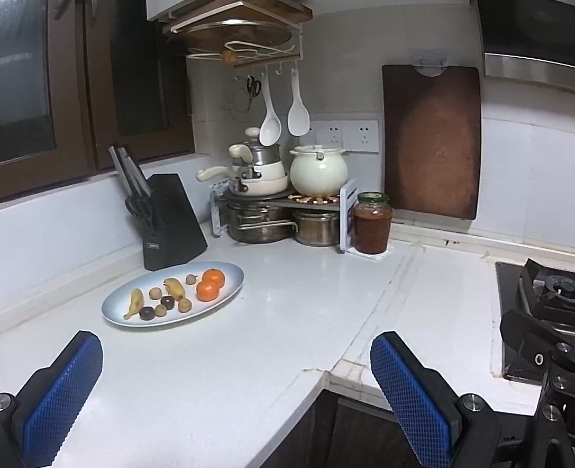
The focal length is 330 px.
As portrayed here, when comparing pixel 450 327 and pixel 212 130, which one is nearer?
pixel 450 327

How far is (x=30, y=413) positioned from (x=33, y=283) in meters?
0.699

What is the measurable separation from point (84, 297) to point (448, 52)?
43.11 inches

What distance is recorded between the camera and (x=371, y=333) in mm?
518

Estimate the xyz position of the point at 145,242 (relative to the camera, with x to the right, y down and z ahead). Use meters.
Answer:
(-0.352, 0.021, 0.758)

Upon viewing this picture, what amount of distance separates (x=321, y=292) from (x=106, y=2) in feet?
3.049

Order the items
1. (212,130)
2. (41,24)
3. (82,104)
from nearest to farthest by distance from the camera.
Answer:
(41,24), (82,104), (212,130)

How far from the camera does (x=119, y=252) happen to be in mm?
743

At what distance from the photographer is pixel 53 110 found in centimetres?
55.2

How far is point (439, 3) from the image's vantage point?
0.634 m

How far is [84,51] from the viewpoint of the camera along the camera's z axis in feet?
2.017

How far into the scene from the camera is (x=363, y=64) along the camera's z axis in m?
0.810

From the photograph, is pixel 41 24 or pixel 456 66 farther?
pixel 456 66

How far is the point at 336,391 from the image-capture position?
44.1 centimetres

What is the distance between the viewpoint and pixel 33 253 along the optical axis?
543 millimetres

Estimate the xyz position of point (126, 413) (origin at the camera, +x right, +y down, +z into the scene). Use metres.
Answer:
(-0.204, 0.240, 0.343)

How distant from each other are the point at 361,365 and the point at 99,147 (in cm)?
77.1

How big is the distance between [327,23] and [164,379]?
968 mm

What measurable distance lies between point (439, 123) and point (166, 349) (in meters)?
0.802

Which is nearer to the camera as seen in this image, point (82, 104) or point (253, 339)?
point (253, 339)

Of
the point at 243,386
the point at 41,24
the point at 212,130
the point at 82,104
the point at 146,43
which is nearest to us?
the point at 243,386

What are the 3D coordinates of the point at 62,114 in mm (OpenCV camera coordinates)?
(-499, -281, 574)

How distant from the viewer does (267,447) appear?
32.2 centimetres
